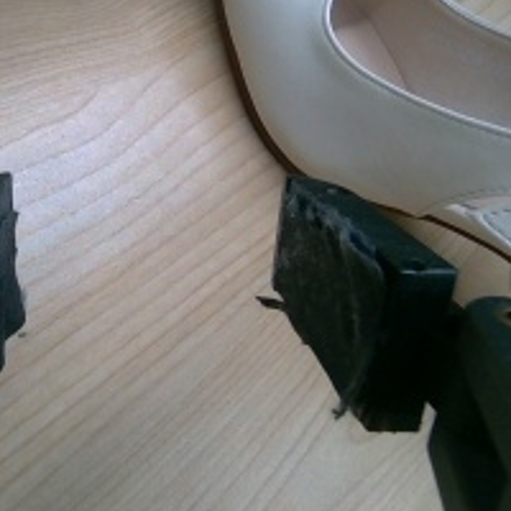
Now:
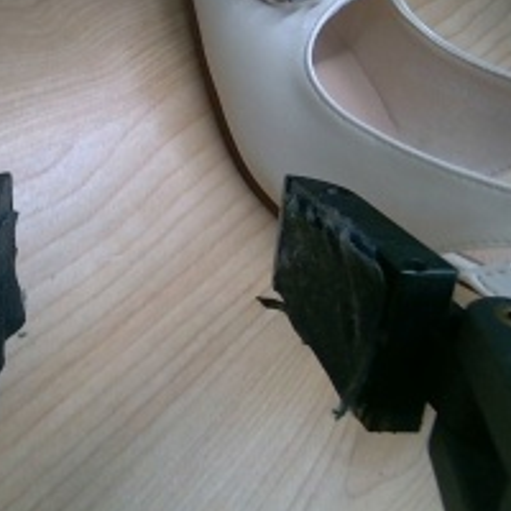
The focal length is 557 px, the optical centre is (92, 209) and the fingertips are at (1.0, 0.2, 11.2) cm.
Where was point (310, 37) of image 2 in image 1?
out of view
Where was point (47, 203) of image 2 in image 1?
[69, 146]
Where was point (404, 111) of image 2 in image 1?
[421, 79]
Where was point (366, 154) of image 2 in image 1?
[381, 107]
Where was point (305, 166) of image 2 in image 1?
[322, 125]
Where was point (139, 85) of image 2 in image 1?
[161, 43]
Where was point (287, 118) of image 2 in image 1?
[305, 75]
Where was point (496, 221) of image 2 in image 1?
[505, 170]
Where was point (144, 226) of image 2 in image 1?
[162, 173]
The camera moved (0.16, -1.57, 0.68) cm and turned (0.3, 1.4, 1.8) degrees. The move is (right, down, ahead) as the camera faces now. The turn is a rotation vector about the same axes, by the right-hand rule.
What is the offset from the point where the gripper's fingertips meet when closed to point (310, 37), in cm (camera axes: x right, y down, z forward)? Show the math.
Match in image 1: out of view, so can't triangulate
Estimated depth ≈ 16.6 cm
Right of the camera = (x - centre x) * depth / focal length = (310 - 92) * 16.6 / 557 = 6.5 cm
Down from the camera = (y - centre y) * depth / focal length = (37 - 209) * 16.6 / 557 = -5.1 cm
Offset = (right, down, depth) - fingertips = (6.5, -5.1, 16.6) - (1.0, 0.2, 11.2) = (5.5, -5.3, 5.4) cm
Between the fingers? no
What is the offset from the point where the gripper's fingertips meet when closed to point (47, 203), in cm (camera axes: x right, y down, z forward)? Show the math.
Match in image 1: (69, 146)
Lens distortion: small
Corrected for the turn = (69, 146) rotated by (-0.3, -1.4, -1.8) degrees = (53, 150)
Disparity in y = 150 - 203 = -53 px
Pixels from centre = 150 - 209 = -59 px
Depth = (focal length * move down - pixels from centre * move ahead) / disparity = (557 * (-1.57) - (-59) * 0.68) / (-53) = (-874.49 - (-40.12)) / (-53) = -834.37 / (-53) = 15.7 cm
Right of the camera = (x - centre x) * depth / focal length = (47 - 92) * 15.7 / 557 = -1.3 cm
Down from the camera = (y - centre y) * depth / focal length = (203 - 209) * 15.7 / 557 = -0.2 cm
Offset = (right, down, depth) - fingertips = (-1.3, -0.2, 15.7) - (1.0, 0.2, 11.2) = (-2.3, -0.4, 4.5) cm
Between the fingers? no
